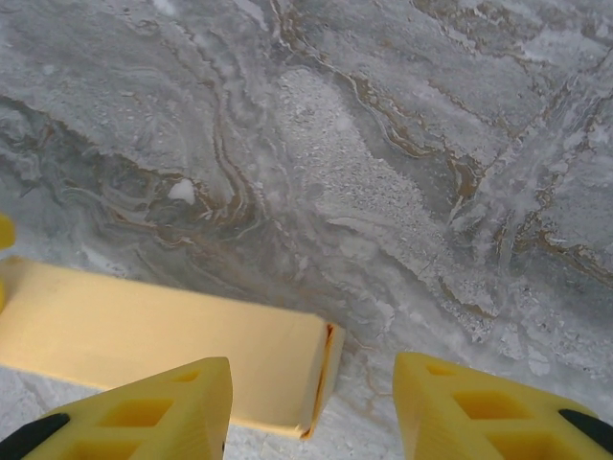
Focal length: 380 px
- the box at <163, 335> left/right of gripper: Left.
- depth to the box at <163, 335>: 140 mm.
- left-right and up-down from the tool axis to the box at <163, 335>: 55 mm to the left; 24 mm down.
